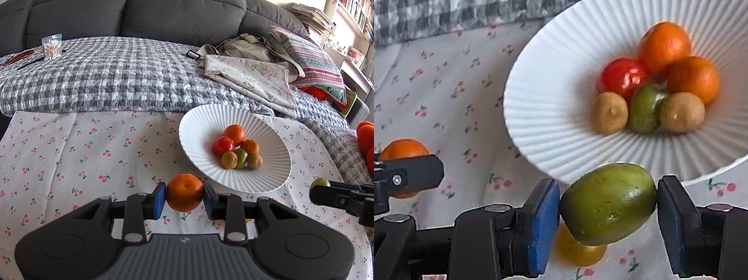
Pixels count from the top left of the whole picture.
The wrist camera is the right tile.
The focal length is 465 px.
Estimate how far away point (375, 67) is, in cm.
49.4
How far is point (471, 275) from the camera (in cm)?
7.0
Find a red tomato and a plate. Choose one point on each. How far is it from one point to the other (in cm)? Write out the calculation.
Red tomato: pixel (622, 76), depth ≈ 32.7 cm
Plate: pixel (740, 14), depth ≈ 34.6 cm
Difference in the image plane ≈ 10.4 cm
Depth difference = 34.6 - 32.7 = 1.9 cm
Total distance = sqrt(difference in the image plane^2 + depth difference^2) = sqrt(10.4^2 + 1.9^2) = 10.6 cm
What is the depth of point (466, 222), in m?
0.088
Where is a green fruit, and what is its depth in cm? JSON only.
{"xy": [610, 203], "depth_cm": 12.8}
